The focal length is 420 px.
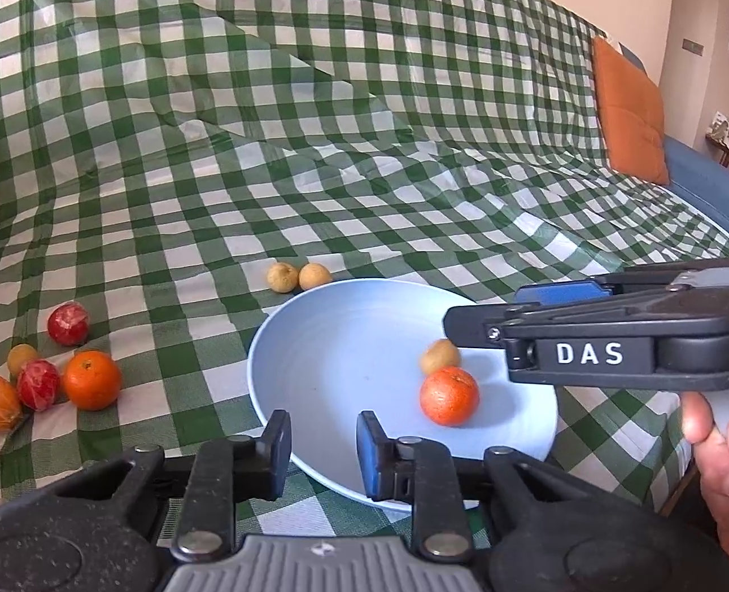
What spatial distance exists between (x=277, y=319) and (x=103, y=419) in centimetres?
13.4

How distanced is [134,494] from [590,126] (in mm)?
1219

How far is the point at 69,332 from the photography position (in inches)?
9.70

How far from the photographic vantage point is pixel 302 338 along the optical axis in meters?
0.290

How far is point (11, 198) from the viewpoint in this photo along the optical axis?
15.53 inches

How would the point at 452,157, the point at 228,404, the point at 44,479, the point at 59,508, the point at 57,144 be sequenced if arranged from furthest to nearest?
the point at 452,157
the point at 57,144
the point at 228,404
the point at 44,479
the point at 59,508

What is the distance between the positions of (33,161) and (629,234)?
2.989 feet

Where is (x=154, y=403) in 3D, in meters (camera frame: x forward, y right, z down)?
(0.233, -0.131, 0.066)

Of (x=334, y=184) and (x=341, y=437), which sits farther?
(x=334, y=184)

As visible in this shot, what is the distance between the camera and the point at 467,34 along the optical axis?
70.5 centimetres

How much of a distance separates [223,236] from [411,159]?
0.303m

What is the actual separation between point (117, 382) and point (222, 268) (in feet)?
0.532

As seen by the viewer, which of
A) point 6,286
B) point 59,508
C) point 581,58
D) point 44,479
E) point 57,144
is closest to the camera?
point 59,508

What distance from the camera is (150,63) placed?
0.451 m

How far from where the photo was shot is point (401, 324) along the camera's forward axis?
12.93 inches

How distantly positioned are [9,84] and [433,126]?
686 millimetres

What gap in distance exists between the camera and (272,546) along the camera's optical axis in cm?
5.7

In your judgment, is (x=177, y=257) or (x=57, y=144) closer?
(x=177, y=257)

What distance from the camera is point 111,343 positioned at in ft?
0.870

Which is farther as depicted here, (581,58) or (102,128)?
(581,58)

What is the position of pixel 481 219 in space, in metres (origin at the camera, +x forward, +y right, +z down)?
(0.546, 0.159, -0.104)

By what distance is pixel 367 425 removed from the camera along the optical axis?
4.91 inches

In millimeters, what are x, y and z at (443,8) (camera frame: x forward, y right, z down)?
(664, 165, -556)
